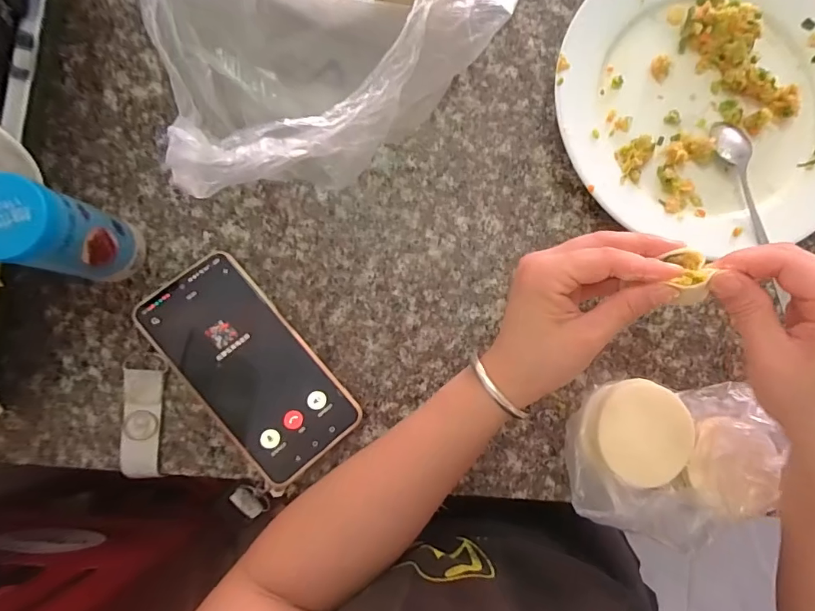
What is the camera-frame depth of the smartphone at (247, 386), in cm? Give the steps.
Edge pixels: (173, 278), (321, 457)
Real size across the view ≈ 16.7 cm
Size in pixels = √((321 - 173)² + (457 - 278)²) = 232 px
Focal length ≈ 450 px
Depth = focal length × real size / size in pixels = 450 × 16.7 / 232 = 32.4 cm
